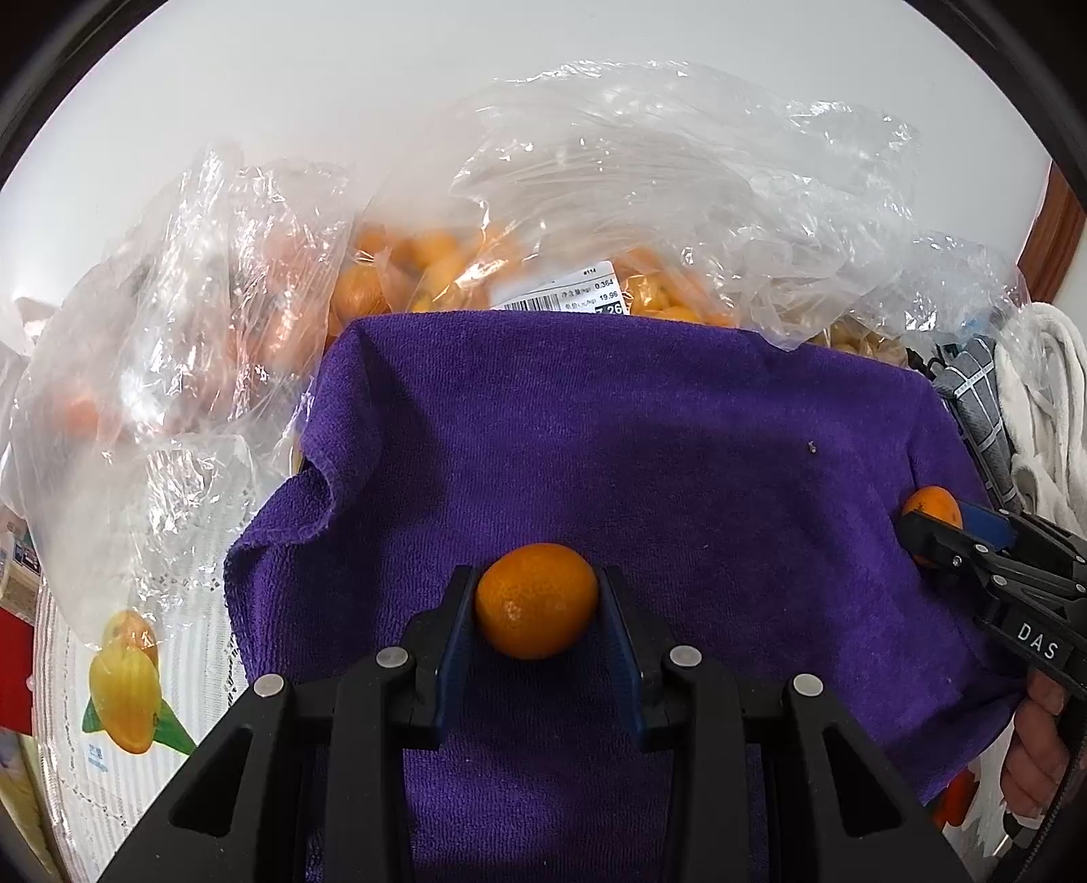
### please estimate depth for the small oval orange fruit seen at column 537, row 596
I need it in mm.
101 millimeters

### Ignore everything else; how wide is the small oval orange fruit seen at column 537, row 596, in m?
0.03 meters

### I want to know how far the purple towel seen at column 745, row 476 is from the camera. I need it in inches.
6 inches

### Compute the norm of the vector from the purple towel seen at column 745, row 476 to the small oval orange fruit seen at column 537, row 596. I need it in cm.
11 centimeters

